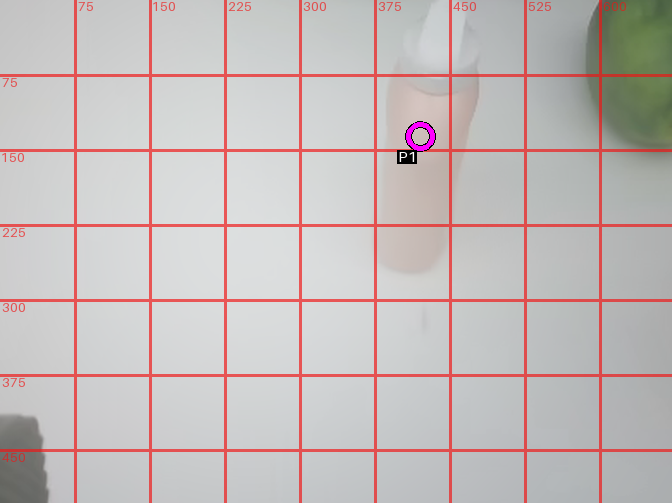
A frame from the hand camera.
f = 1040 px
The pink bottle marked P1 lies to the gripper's right.
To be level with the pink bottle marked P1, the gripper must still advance two hundred forty millimetres.
